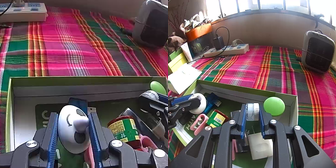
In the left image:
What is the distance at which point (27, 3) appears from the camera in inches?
12.26

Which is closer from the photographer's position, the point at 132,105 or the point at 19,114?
the point at 19,114

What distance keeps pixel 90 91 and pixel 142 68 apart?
0.538 ft

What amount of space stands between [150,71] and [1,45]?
30.8 centimetres

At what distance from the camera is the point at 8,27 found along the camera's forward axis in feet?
0.85

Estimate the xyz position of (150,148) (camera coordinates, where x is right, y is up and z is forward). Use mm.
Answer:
(83, -79, 148)

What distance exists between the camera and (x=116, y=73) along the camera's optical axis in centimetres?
24.9

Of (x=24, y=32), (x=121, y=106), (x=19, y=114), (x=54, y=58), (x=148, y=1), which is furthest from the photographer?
(x=148, y=1)

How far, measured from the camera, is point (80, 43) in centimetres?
28.2

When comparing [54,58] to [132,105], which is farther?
[54,58]

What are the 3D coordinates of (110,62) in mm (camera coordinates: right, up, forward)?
(51, 40, 266)

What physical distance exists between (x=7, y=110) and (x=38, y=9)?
0.923 ft

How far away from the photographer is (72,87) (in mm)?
173

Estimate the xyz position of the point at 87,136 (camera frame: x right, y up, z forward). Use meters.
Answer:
(0.004, -0.044, 0.112)

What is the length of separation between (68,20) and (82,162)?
1.082ft

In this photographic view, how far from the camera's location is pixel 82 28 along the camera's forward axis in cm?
33.7

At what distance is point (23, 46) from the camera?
0.737 ft

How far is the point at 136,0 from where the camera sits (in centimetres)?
46.6

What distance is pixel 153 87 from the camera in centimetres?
20.0

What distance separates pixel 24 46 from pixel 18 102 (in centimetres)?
11.7

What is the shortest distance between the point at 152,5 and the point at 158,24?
0.185ft

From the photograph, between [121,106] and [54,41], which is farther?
[54,41]

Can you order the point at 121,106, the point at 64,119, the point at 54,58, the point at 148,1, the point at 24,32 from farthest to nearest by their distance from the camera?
the point at 148,1 → the point at 24,32 → the point at 54,58 → the point at 121,106 → the point at 64,119
